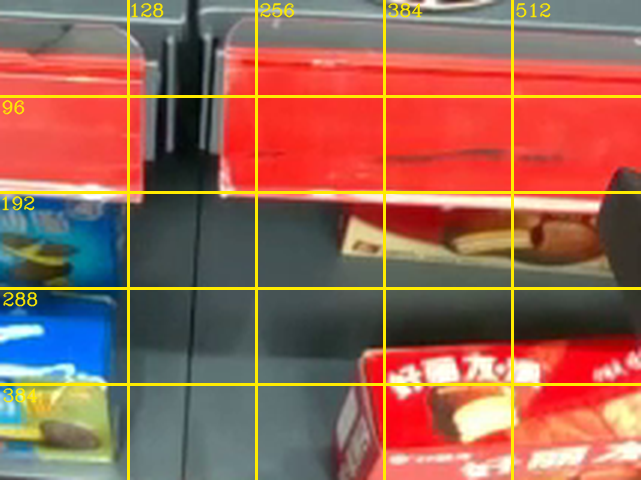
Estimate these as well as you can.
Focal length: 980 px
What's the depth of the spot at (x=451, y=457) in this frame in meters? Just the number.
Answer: 0.496
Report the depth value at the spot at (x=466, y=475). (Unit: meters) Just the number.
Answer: 0.518
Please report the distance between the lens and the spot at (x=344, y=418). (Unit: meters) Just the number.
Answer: 0.542
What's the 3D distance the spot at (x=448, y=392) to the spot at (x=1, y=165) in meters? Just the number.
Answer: 0.310
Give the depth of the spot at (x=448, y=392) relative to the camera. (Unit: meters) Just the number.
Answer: 0.500
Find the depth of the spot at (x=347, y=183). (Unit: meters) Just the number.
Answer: 0.248
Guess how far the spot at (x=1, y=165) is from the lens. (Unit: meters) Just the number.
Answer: 0.243
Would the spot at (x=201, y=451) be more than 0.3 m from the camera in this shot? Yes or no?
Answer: yes
